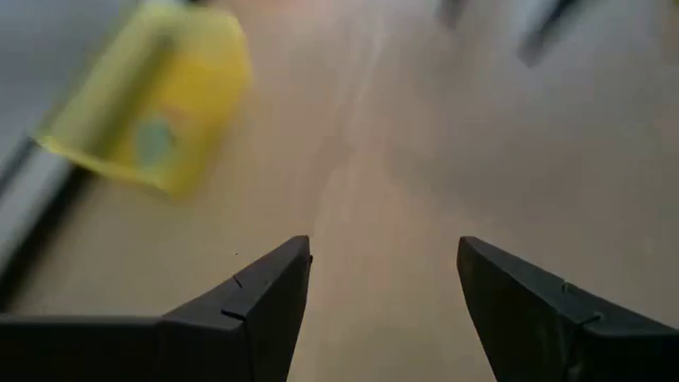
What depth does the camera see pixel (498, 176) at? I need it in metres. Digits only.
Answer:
0.317
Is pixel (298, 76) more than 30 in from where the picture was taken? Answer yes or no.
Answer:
No
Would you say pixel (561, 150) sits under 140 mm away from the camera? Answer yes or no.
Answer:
No
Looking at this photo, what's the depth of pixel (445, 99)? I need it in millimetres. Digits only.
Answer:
355
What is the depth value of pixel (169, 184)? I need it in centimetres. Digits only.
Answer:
30.7
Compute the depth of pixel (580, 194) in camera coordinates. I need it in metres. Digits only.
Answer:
0.303
